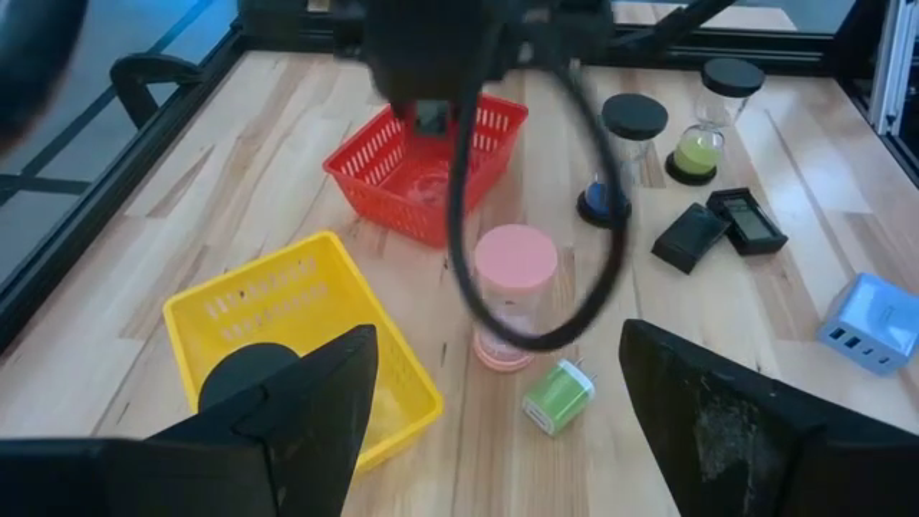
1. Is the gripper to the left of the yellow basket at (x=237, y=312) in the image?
No
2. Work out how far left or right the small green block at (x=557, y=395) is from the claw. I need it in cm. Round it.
That's 5 centimeters right.
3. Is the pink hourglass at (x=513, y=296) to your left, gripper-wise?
No
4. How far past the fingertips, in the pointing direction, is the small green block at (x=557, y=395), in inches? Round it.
5 inches more.
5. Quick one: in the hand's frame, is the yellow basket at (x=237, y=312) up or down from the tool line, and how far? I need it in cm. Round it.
The gripper should go 8 centimeters down.
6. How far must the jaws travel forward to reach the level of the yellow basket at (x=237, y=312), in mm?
Around 183 millimeters forward.
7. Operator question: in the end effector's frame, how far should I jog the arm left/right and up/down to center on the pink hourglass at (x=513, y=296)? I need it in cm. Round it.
Move 2 centimeters right and 5 centimeters down.
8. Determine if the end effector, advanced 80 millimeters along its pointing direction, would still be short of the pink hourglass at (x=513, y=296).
Yes
